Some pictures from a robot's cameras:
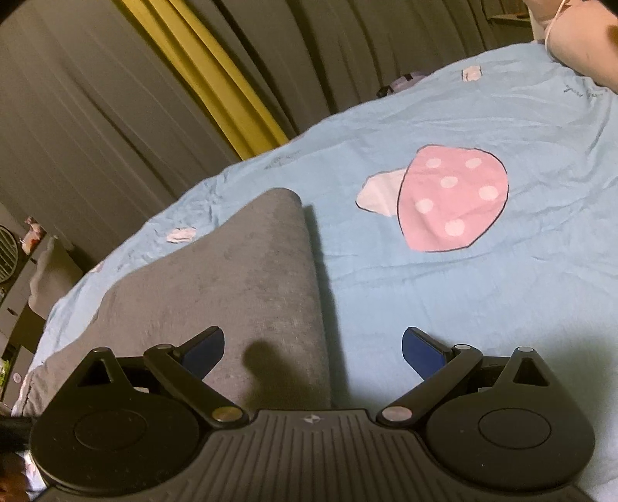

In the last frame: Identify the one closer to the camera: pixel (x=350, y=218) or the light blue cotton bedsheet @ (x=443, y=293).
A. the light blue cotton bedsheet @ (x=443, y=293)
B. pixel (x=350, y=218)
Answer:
A
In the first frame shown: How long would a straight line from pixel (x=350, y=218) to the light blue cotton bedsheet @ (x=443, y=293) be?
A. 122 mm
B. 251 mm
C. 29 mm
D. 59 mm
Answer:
A
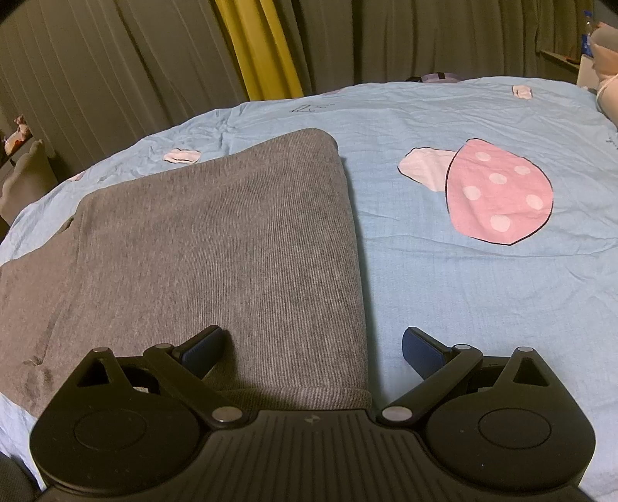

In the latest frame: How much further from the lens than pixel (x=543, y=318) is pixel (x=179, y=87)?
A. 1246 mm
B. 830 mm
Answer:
B
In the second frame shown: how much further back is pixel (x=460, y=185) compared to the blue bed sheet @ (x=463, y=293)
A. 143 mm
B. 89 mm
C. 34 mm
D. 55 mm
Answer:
D
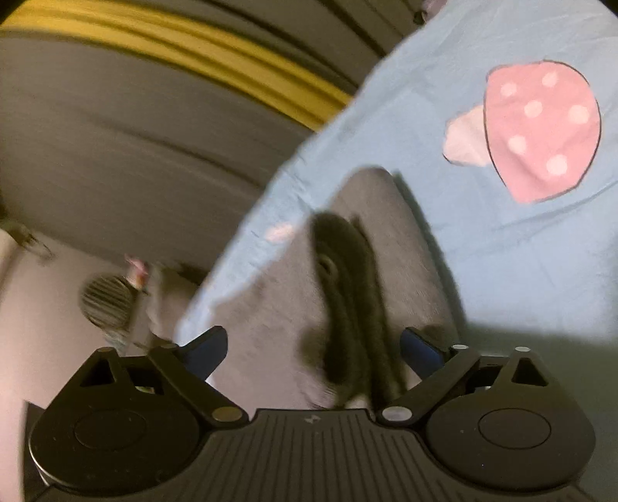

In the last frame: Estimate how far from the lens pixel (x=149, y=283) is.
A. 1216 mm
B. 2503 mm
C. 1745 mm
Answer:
C
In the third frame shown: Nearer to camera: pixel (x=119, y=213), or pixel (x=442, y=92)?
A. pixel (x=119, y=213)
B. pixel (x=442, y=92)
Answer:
B
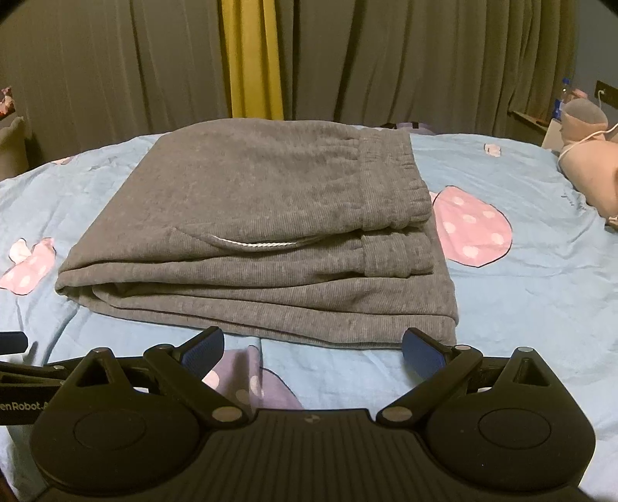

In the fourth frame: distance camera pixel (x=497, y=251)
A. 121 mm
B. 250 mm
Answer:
B
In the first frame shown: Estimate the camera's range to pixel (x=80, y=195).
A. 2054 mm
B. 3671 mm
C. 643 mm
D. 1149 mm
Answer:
D
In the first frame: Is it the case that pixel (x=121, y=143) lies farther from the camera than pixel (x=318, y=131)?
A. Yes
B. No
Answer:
A
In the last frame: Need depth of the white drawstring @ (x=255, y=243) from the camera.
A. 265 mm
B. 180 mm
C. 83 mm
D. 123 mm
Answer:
B
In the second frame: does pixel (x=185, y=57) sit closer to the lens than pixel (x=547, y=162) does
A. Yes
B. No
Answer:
B
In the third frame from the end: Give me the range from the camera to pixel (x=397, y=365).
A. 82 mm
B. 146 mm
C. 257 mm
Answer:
B
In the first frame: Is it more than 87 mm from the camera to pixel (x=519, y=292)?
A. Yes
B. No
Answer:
A
